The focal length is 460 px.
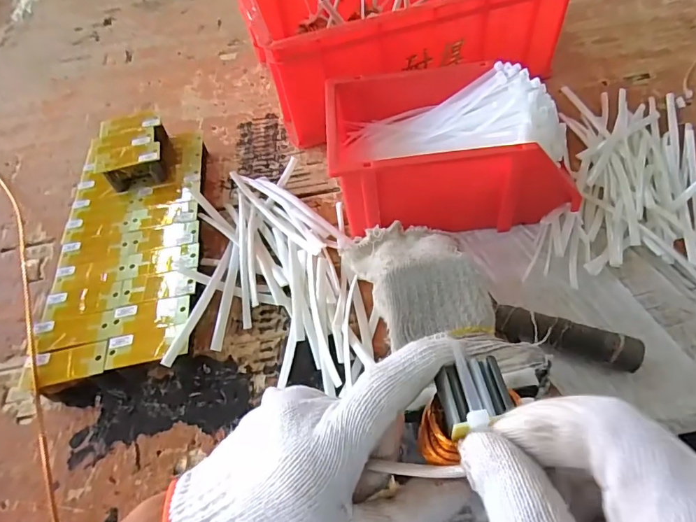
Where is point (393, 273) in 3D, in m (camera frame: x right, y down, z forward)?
(0.034, 0.009, 0.337)

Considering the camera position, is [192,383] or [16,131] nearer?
[192,383]

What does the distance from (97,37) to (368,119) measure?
64.4 cm

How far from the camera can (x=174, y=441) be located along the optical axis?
0.40 m

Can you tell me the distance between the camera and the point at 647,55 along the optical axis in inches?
26.58

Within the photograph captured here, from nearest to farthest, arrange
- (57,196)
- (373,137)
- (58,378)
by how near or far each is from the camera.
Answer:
1. (58,378)
2. (373,137)
3. (57,196)

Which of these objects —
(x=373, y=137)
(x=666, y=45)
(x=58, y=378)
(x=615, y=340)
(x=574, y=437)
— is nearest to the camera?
(x=574, y=437)

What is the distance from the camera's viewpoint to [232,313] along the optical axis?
46.0cm

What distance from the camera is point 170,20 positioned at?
0.90 meters

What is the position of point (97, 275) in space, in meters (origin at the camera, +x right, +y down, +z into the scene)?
(-0.248, 0.014, 0.475)

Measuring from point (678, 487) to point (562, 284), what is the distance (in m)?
0.33

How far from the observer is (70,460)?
0.40m

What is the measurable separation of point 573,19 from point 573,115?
29.6 cm

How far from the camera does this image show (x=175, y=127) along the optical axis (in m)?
0.67

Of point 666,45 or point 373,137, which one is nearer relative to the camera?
point 373,137

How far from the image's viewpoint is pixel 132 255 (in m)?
0.49

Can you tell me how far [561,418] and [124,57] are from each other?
2.978ft

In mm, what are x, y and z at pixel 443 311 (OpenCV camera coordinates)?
(66, 34, 311)

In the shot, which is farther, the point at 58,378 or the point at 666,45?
the point at 666,45

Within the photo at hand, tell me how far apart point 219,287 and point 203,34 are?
595 millimetres

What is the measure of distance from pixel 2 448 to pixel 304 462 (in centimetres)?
36.7

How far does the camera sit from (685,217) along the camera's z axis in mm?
468

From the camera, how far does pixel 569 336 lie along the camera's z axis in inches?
15.04
